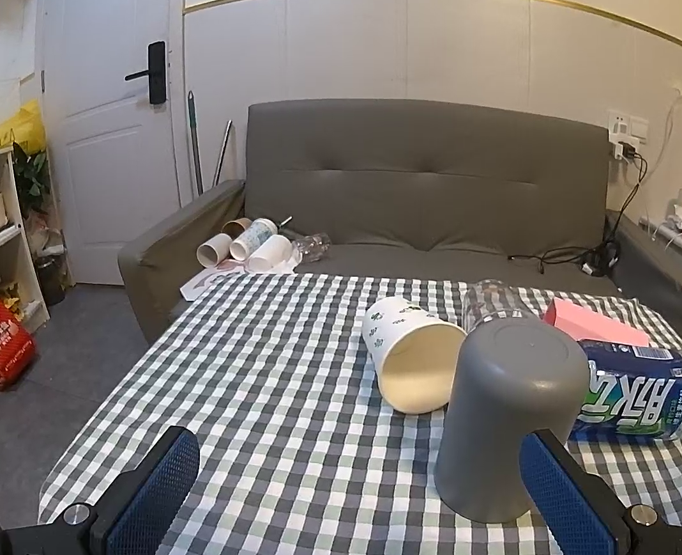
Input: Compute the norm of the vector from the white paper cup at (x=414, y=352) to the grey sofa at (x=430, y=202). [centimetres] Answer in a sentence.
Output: The segment joining the white paper cup at (x=414, y=352) and the grey sofa at (x=430, y=202) has a length of 94.0 cm.
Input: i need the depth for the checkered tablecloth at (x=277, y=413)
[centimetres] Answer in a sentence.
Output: Relative to the camera, the checkered tablecloth at (x=277, y=413) sits at a depth of 27.3 cm.
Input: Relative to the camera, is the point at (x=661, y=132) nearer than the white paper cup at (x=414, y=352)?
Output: no
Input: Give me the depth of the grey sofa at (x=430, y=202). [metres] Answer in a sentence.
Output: The grey sofa at (x=430, y=202) lies at roughly 1.133 m from the camera.
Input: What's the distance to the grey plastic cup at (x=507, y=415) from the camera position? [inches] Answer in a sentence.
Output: The estimated depth of the grey plastic cup at (x=507, y=415) from the camera is 6.0 in.
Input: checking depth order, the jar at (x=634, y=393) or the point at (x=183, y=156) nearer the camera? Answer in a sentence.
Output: Between the jar at (x=634, y=393) and the point at (x=183, y=156), the lens is nearest to the jar at (x=634, y=393).
